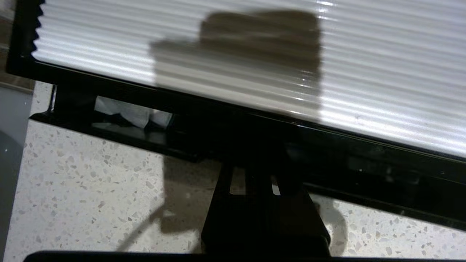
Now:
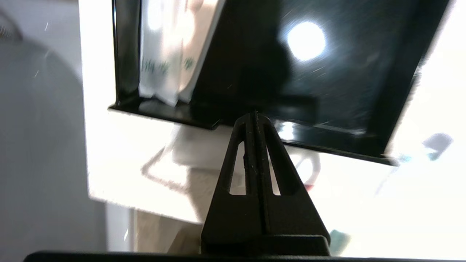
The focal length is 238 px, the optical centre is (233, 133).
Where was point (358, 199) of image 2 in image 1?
out of view
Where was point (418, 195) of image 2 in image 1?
out of view
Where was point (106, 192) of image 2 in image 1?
out of view
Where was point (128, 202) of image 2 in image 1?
out of view
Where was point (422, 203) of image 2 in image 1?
out of view
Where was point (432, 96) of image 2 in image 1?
out of view
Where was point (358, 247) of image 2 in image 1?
out of view
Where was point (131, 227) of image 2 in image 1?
out of view
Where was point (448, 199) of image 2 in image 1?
out of view
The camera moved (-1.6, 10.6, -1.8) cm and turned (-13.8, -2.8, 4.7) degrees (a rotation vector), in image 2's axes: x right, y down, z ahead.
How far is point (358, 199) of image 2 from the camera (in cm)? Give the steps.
Same point in image 1: out of view, so can't triangulate
Depth ≈ 21.9 cm
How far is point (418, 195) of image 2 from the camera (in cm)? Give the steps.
Same point in image 1: out of view, so can't triangulate
Depth ≈ 20.8 cm
